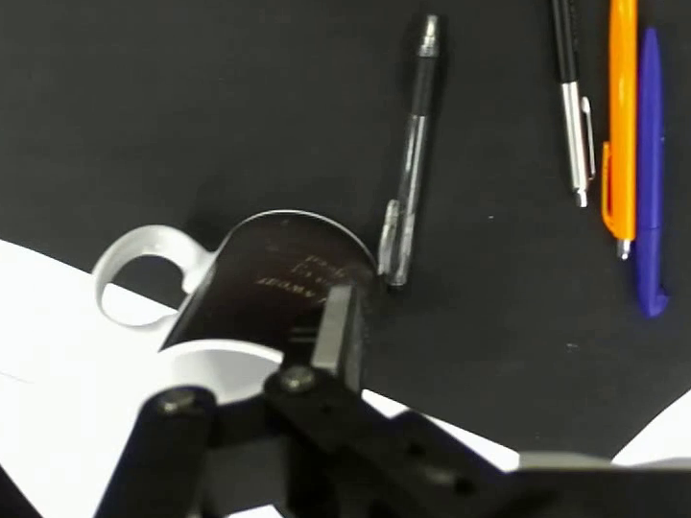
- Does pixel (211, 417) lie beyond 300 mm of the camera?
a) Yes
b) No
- b) No
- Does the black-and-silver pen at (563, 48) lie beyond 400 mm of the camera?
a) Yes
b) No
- b) No
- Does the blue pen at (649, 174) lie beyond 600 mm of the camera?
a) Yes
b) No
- b) No
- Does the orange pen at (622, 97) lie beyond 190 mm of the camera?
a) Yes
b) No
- a) Yes
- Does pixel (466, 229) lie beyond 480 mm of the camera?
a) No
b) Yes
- a) No
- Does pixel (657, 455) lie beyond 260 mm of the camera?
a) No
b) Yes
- b) Yes
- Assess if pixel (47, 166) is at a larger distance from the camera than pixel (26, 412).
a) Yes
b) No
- b) No
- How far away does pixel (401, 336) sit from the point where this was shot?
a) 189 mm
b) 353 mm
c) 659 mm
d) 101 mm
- b) 353 mm
